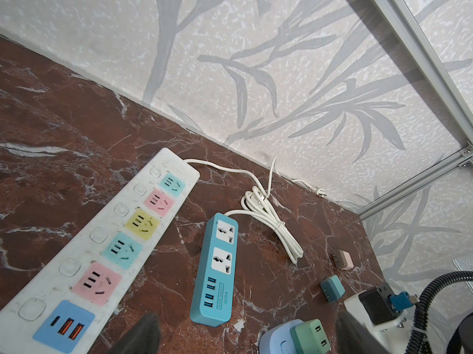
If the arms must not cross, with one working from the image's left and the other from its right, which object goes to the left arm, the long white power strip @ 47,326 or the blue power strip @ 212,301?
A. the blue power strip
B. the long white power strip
B
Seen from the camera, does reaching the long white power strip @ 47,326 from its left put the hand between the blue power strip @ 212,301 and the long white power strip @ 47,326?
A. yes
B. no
B
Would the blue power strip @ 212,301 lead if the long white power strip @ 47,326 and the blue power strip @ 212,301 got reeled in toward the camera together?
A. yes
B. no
B
